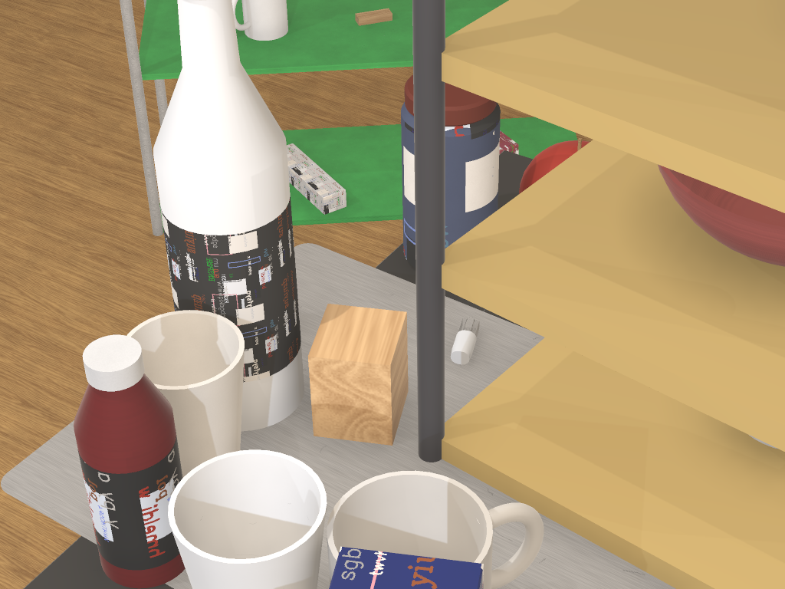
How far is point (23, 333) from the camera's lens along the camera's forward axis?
232.2 centimetres

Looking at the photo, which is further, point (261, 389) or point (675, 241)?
point (261, 389)

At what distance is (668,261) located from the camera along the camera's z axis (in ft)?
2.69

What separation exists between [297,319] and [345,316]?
3.0cm

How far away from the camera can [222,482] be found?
0.79 meters

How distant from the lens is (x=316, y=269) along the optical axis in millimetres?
1068

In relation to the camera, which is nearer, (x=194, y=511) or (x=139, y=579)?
(x=194, y=511)

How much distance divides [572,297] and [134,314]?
1.64 meters

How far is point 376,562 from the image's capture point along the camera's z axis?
0.62 metres

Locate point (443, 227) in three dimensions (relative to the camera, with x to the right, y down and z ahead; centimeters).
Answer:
(2.8, -3.6, 80.8)

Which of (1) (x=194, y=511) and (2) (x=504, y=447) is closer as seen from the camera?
(1) (x=194, y=511)

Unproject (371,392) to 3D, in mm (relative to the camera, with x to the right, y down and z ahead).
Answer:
(-13, 59, 897)

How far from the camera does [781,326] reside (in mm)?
772

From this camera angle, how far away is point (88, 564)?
84.8 centimetres

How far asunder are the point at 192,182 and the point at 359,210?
5.693 feet

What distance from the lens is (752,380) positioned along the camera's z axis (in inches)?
29.09

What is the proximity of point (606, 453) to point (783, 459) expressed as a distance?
0.10 metres
